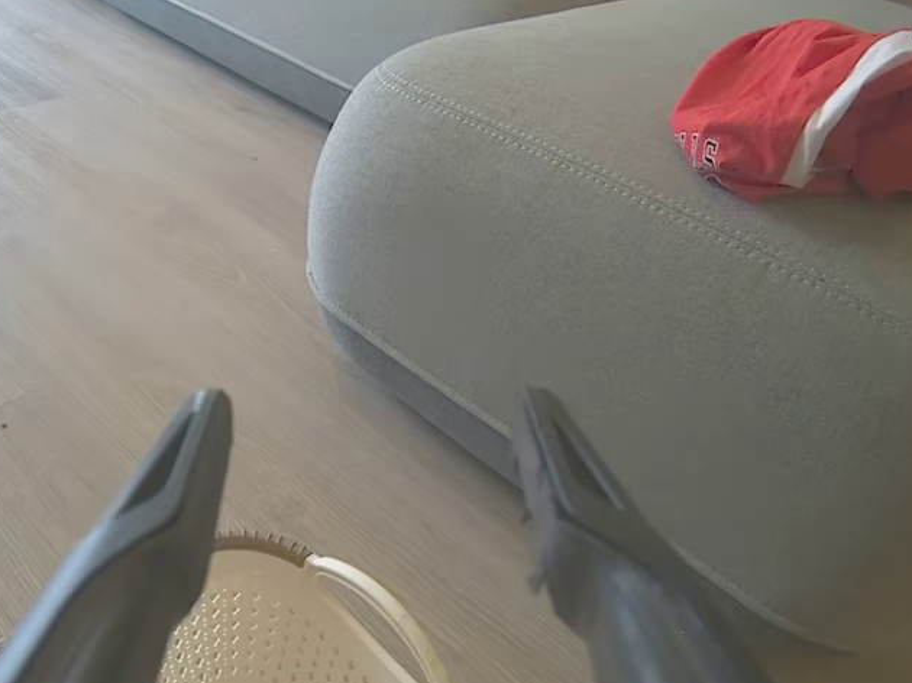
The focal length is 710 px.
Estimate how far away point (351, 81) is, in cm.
110.6
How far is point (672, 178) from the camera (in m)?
0.461
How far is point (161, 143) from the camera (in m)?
1.118
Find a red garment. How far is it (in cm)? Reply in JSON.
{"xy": [818, 109], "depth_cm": 40.0}
